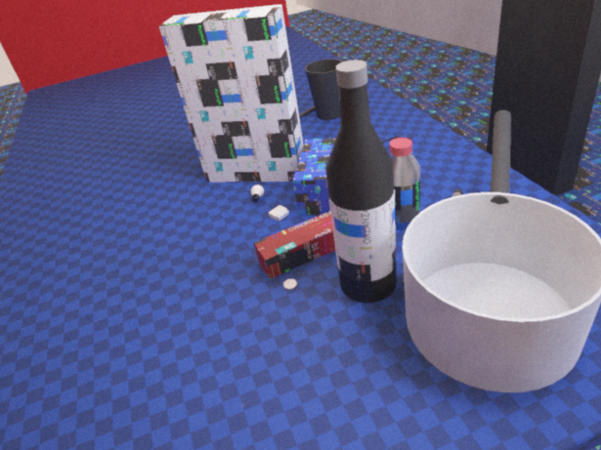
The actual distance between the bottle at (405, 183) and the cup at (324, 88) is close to 41.3cm.
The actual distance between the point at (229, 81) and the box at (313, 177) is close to 21.3cm.
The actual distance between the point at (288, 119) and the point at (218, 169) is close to 18.1cm.
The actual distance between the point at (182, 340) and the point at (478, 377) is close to 35.6cm.
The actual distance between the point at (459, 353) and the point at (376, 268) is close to 14.1cm.
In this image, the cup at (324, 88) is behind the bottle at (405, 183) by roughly 32.9cm.
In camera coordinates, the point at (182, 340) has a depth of 61.2cm.
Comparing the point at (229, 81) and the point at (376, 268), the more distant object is the point at (229, 81).
